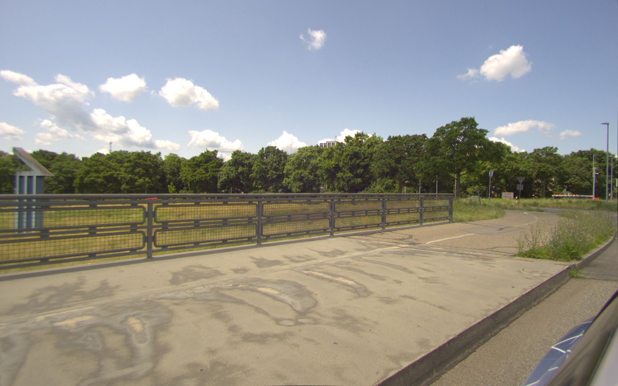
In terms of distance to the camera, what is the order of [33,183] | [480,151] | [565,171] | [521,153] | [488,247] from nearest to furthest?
[488,247]
[480,151]
[33,183]
[565,171]
[521,153]

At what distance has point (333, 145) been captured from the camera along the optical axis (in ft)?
192

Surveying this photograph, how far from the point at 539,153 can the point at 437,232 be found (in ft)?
250

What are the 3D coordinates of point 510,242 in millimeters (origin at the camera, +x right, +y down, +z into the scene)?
(5149, 1274, 7982)

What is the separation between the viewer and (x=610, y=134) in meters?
32.8

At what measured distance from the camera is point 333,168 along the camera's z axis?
58292 millimetres

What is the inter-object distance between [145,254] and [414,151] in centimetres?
3716

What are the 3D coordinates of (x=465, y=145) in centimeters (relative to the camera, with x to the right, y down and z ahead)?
(1805, -473, 3597)

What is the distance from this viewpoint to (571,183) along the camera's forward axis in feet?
244

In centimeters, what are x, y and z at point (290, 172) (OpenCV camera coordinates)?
(-309, -347, 6878)

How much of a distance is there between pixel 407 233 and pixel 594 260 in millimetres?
3894

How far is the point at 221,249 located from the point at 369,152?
38886 millimetres

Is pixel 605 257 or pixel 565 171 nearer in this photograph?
pixel 605 257

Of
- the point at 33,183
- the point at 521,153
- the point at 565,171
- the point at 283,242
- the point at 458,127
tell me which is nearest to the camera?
the point at 283,242

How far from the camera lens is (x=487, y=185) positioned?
79.7 metres

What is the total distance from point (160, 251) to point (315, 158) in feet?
144

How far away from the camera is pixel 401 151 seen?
48.1m

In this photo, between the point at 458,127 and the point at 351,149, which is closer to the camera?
the point at 458,127

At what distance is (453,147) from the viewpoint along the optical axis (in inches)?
1634

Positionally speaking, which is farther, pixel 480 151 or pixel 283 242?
pixel 480 151

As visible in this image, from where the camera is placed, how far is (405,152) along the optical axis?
4713 cm

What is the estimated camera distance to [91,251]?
3215cm

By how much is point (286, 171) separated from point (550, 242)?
64.1 m
